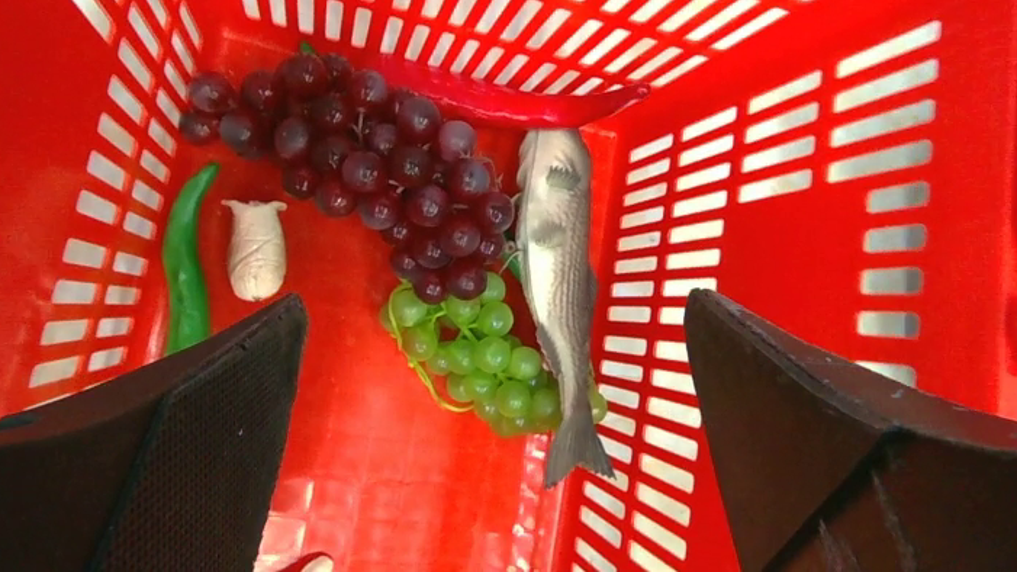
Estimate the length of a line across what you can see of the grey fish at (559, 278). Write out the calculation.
Real span ≈ 18.0 cm
Edge pixels: (548, 130), (573, 467)
Span in pixels = √((573 - 548)² + (467 - 130)²) = 338 px
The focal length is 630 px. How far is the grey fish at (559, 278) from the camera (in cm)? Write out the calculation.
Distance from the camera = focal length × real span / span in pixels = 630 × 18.0 / 338 = 33.6 cm
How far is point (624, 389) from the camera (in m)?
0.35
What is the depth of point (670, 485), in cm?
30.2
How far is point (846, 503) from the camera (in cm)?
8.0
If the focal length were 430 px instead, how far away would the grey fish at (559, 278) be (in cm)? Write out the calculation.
Distance from the camera = focal length × real span / span in pixels = 430 × 18.0 / 338 = 22.9 cm
